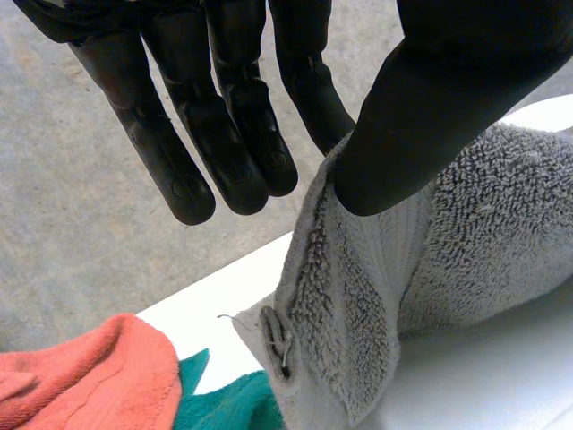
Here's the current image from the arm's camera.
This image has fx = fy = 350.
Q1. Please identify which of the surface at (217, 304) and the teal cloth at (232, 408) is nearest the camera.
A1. teal cloth at (232, 408)

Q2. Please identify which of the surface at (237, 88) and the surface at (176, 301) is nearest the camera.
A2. surface at (237, 88)

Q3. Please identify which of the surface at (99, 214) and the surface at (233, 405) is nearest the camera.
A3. surface at (233, 405)

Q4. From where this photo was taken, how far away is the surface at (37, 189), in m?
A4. 0.547

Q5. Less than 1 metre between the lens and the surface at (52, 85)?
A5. Yes

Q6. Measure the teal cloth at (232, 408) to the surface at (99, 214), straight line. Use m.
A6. 0.459

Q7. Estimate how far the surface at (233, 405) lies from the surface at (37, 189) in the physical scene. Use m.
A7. 0.501

